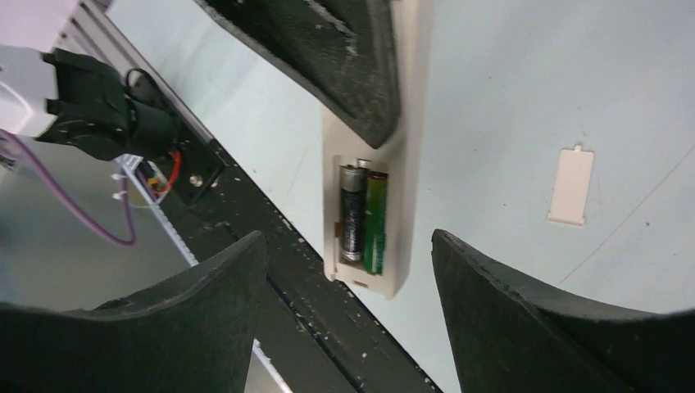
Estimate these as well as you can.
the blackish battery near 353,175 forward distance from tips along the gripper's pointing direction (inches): 0.5
